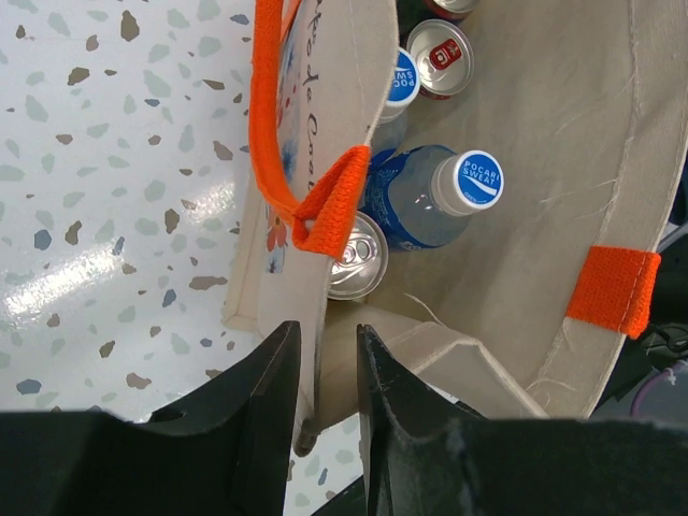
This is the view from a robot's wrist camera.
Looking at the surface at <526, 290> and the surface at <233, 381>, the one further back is the surface at <526, 290>.
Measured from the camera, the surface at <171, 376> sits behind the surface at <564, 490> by 323 mm.
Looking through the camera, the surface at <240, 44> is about 371 mm away.
